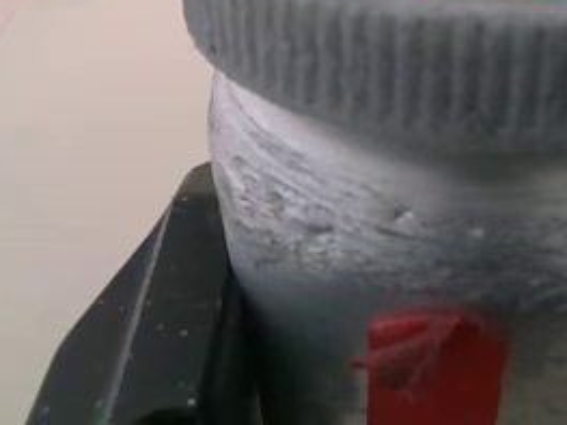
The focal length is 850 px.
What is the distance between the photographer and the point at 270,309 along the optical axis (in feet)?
0.22

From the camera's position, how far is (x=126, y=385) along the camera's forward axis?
0.205ft

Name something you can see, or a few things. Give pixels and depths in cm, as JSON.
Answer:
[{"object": "jar", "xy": [479, 328], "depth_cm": 5.9}]

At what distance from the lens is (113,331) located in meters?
0.07

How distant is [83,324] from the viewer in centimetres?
6.9

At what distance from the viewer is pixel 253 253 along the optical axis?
6.6 cm

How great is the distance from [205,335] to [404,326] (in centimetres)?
1.5

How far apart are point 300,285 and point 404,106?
0.02 metres

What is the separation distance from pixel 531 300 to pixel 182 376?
0.98 inches

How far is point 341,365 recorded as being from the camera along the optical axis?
0.07 meters

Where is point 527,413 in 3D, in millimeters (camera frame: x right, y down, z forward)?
(18, 15, 63)

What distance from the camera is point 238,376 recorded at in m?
0.07

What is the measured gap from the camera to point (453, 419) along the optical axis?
0.207 feet

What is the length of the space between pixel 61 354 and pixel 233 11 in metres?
0.03

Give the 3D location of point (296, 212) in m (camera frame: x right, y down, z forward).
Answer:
(0.001, 0.000, 0.061)
